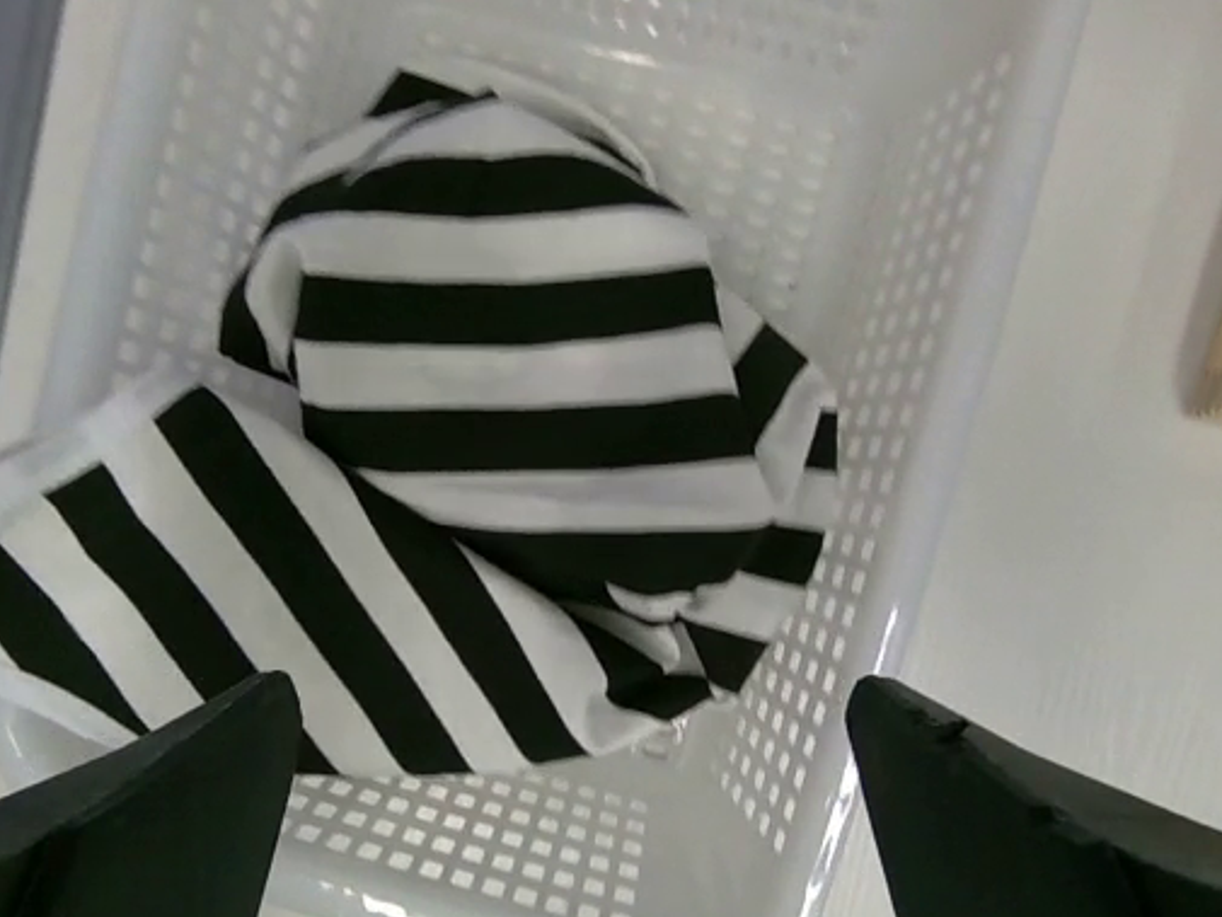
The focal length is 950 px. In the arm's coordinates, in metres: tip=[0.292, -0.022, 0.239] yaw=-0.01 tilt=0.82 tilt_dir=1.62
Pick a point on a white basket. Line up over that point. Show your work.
White basket: pixel (857, 129)
Going straight down, the gripper lands at: (613, 615)
Error right in the picture ≈ 0.086 m
Error up in the picture ≈ 0.180 m
Picture right, in the arm's axes = (cos(yaw), sin(yaw)) = (cos(-0.01), sin(-0.01)) = (1.000, -0.010)
Picture up, in the arm's axes = (-sin(yaw), cos(yaw)) = (0.010, 1.000)
Move = error right × picture right + error up × picture up = 0.086 × (1.000, -0.010) + 0.180 × (0.010, 1.000) = (0.088, 0.179) m
New position = tip + move = (0.292, -0.022) + (0.088, 0.179) = (0.380, 0.157) m
Length of the move = √(0.088² + 0.179²) = 0.199 m
Lined up already (within 0.02 m)? 0.199 ≥ 0.02, so no
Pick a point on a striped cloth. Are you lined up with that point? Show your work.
Striped cloth: pixel (545, 514)
Going straight down, the gripper lands at: (613, 615)
Error right in the picture ≈ -0.019 m
Error up in the picture ≈ 0.030 m
Picture right, in the arm's axes = (cos(yaw), sin(yaw)) = (cos(-0.01), sin(-0.01)) = (1.000, -0.010)
Picture up, in the arm's axes = (-sin(yaw), cos(yaw)) = (0.010, 1.000)
Move = error right × picture right + error up × picture up = -0.019 × (1.000, -0.010) + 0.030 × (0.010, 1.000) = (-0.019, 0.030) m
New position = tip + move = (0.292, -0.022) + (-0.019, 0.030) = (0.273, 0.008) m
Length of the move = √((-0.019)² + 0.030²) = 0.036 m
Lined up (within 0.02 m)? 0.036 ≥ 0.02, so no
